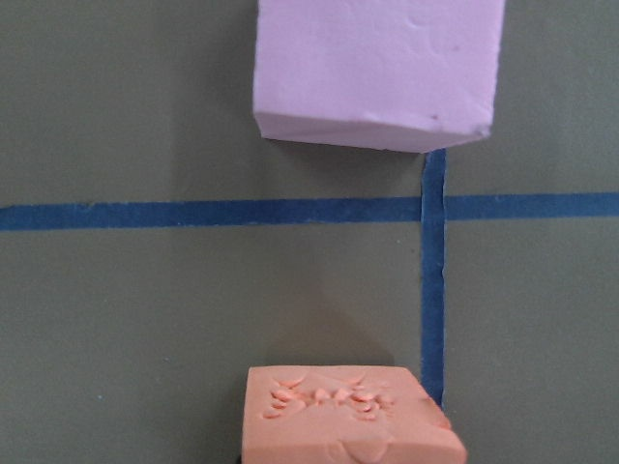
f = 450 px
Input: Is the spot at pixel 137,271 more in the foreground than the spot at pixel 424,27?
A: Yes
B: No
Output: B: No
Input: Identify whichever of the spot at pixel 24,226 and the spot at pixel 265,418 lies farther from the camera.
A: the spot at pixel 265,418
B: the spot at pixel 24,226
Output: B: the spot at pixel 24,226
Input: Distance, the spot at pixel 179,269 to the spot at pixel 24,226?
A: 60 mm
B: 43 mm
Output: A: 60 mm
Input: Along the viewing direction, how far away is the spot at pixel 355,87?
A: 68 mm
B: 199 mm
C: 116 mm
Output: C: 116 mm
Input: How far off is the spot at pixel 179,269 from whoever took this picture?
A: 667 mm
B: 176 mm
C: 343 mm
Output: B: 176 mm
